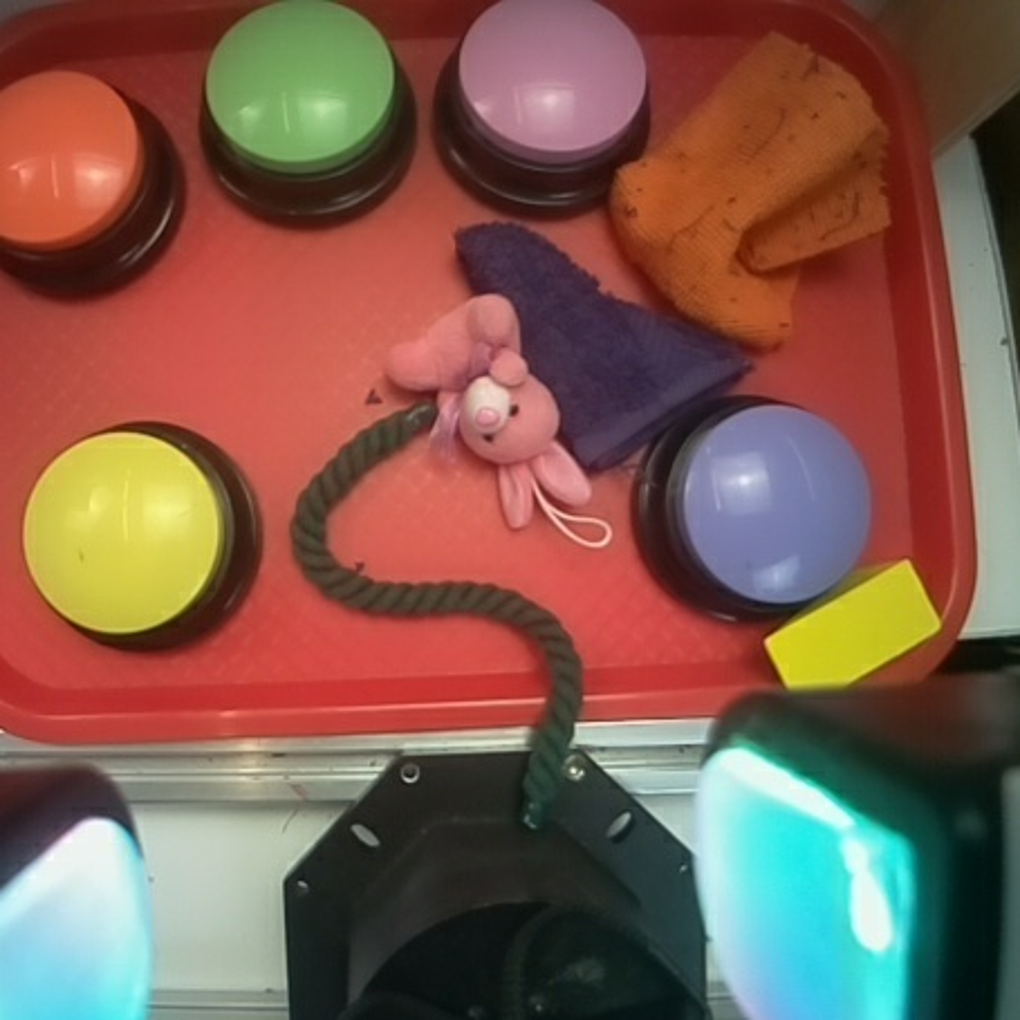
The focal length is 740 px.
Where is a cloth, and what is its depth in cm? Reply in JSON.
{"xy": [752, 184], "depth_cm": 25.3}
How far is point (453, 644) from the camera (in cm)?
28.8
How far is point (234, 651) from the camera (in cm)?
28.5
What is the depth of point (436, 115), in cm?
28.9
